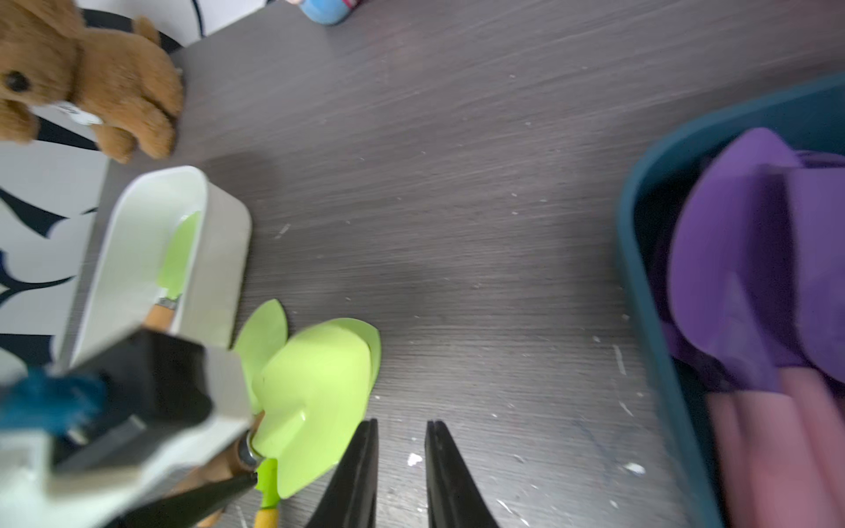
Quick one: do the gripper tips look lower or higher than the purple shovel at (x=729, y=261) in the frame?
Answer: Lower
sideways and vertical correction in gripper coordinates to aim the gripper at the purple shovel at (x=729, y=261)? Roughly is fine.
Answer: Right: 6 in, then up: 1 in
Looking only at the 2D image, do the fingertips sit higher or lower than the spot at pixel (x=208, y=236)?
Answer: Lower
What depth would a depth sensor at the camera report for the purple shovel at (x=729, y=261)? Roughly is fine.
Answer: 6 in
